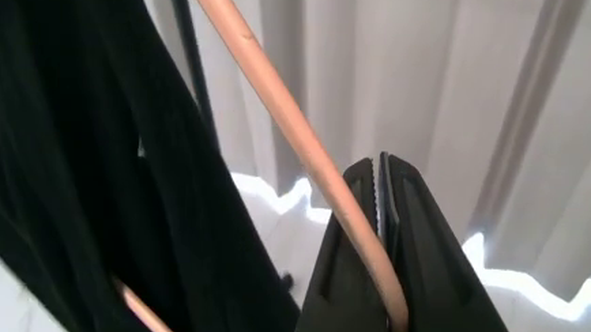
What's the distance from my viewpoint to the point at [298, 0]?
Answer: 98.2 centimeters
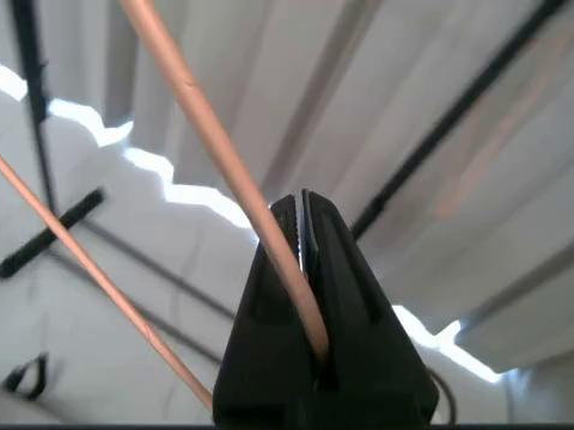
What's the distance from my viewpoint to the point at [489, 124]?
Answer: 86.2 centimeters
